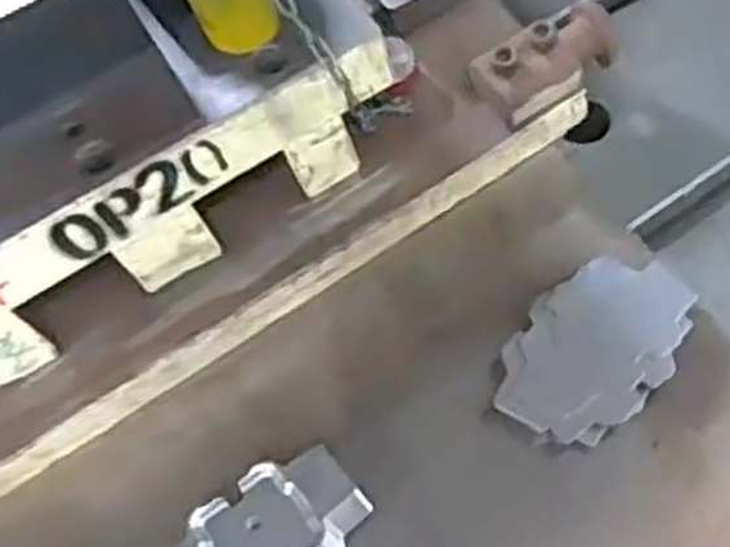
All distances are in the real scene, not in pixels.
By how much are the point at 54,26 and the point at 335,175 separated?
0.620 feet

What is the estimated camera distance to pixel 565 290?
1.966 ft

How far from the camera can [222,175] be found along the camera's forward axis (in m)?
0.61

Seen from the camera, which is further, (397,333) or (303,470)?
(397,333)

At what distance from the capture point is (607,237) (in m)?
0.64

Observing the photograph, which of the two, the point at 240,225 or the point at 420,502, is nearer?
the point at 420,502

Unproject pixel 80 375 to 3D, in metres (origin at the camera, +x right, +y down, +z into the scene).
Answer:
(-0.164, 0.063, 0.652)

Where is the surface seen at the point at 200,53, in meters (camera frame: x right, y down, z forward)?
(-0.087, -0.124, 0.613)

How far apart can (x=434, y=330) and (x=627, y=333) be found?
0.412 feet

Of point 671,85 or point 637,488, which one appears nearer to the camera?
point 637,488

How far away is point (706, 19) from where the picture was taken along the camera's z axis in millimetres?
729

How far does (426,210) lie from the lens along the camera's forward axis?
663mm

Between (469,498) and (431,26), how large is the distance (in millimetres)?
346

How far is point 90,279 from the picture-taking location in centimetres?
64.6

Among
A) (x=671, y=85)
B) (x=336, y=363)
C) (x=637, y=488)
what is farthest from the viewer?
(x=671, y=85)

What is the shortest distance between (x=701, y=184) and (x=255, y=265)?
293 mm

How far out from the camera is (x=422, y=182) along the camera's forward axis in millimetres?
667

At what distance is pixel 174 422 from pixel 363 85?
23.3cm

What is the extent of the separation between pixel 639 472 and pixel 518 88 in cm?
25.9

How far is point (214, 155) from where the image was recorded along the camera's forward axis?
60.0cm

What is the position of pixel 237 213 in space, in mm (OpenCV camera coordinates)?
(-75, -37, 667)

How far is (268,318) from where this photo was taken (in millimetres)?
645

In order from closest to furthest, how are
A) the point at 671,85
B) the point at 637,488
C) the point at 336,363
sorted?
the point at 637,488
the point at 336,363
the point at 671,85
